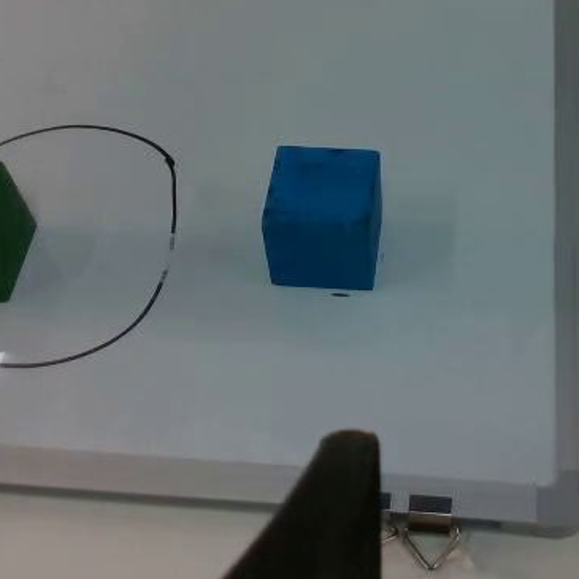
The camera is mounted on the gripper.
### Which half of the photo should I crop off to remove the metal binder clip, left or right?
Right.

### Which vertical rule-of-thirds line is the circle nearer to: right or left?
Left.

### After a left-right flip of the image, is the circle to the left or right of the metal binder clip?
Right.

